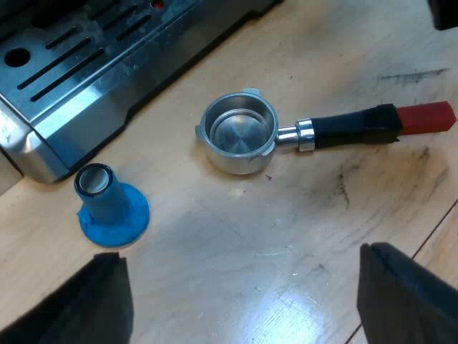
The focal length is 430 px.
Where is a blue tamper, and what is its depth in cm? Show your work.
Pixel: (113, 215)
Opposite edges: (85, 234), (125, 183)
Span in the image = √((125 - 85)² + (234 - 183)²) = 65 px
Real span ≈ 4.7 cm
Distance = focal length · real span / span in the image = 430 · 4.7 / 65 = 31.1 cm
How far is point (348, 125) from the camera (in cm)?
34.9
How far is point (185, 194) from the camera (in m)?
0.35
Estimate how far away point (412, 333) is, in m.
0.09
